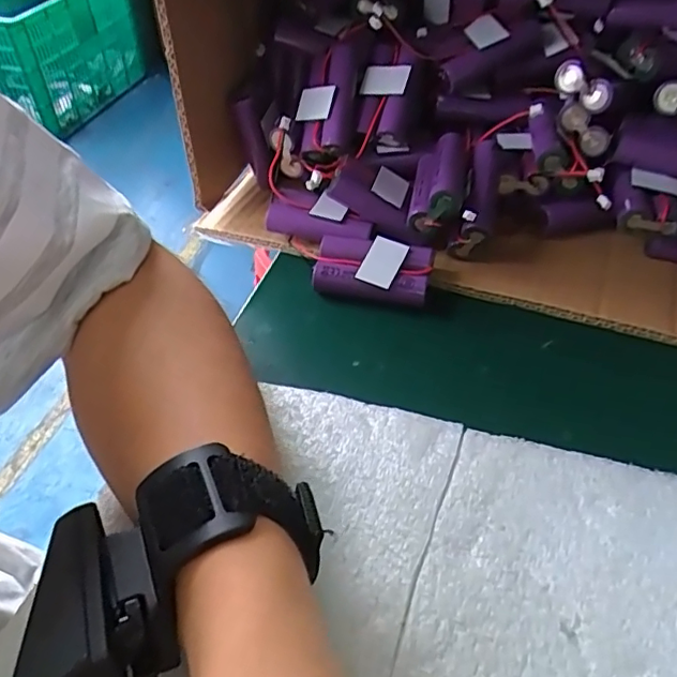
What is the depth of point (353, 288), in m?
0.33
